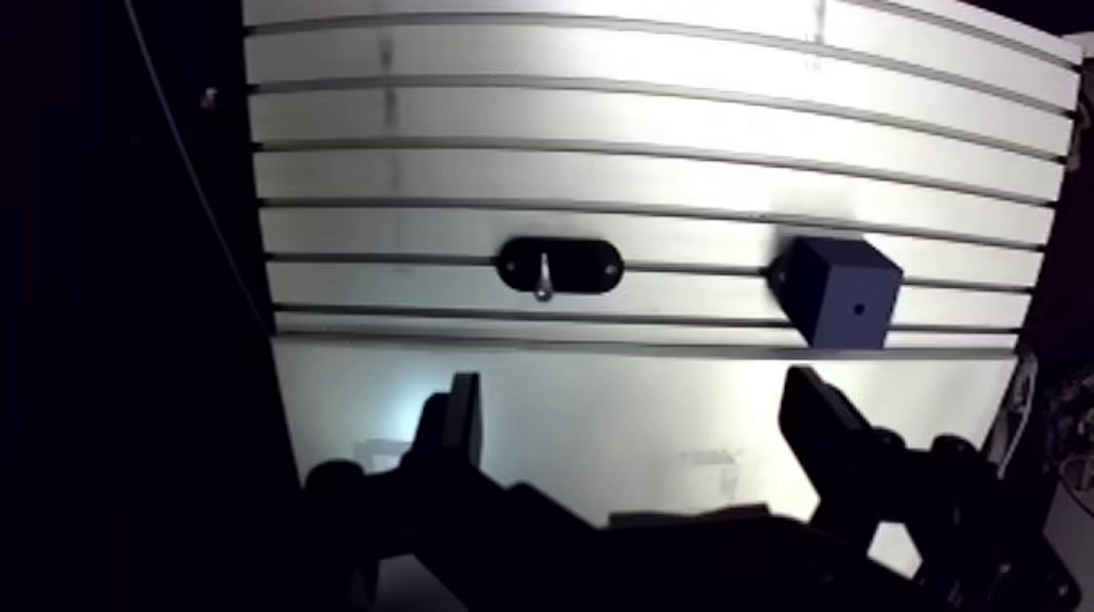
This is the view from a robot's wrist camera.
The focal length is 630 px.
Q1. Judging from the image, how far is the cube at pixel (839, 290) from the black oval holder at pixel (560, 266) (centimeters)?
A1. Measured point to point, the cube at pixel (839, 290) and the black oval holder at pixel (560, 266) are 22.9 centimeters apart.

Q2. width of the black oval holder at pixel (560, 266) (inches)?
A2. The span of the black oval holder at pixel (560, 266) from edge to edge is 1.7 inches.

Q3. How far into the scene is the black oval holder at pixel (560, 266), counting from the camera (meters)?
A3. Seen from the camera, the black oval holder at pixel (560, 266) lies at a depth of 0.508 meters.

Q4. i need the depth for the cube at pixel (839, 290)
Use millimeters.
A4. The z-distance from the camera to the cube at pixel (839, 290) is 453 millimeters.

